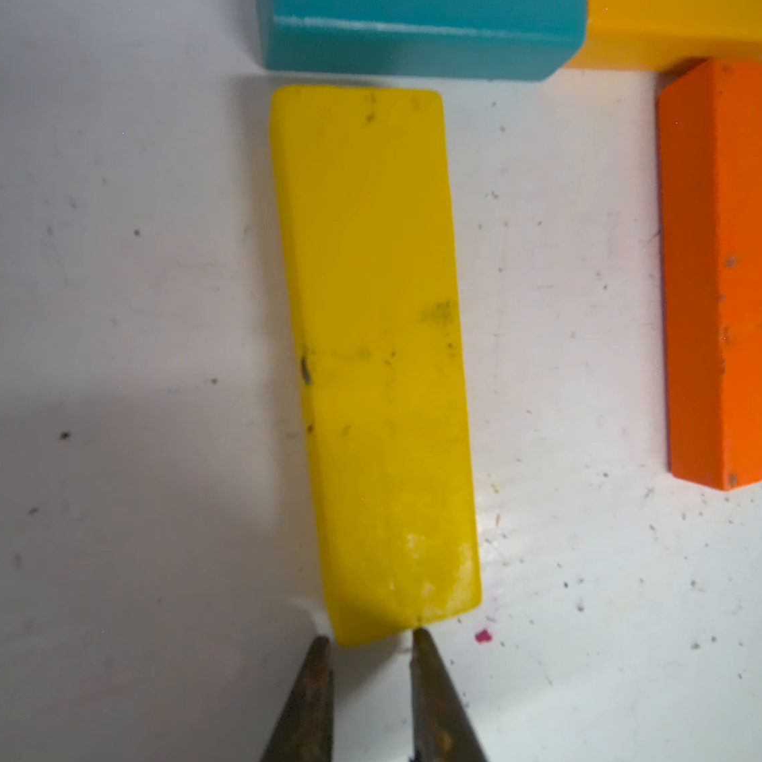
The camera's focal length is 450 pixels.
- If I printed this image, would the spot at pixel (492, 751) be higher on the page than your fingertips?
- No.
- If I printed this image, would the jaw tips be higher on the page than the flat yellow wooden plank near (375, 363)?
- No.
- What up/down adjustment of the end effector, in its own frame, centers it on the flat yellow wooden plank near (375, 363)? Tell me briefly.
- Move 0.06 m up.
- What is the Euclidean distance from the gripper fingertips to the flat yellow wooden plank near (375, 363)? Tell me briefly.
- The flat yellow wooden plank near (375, 363) is 0.06 m away.
